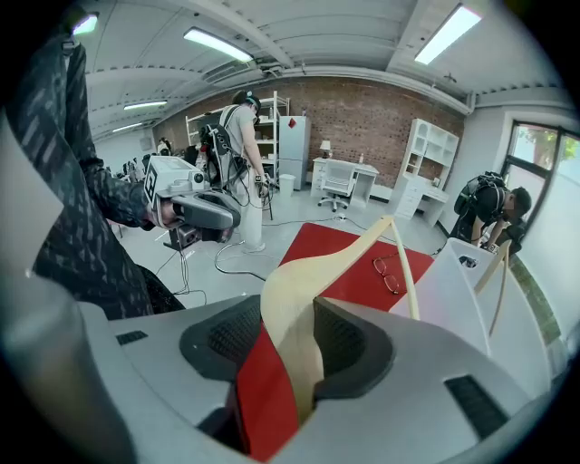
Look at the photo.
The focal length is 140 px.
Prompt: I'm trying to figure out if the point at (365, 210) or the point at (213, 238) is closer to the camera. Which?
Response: point at (213, 238)

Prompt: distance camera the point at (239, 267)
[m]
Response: 1.4

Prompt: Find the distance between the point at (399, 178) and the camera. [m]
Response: 2.5

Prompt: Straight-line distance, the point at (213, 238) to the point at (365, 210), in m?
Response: 2.9

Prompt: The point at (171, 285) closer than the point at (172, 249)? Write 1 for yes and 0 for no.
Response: 1

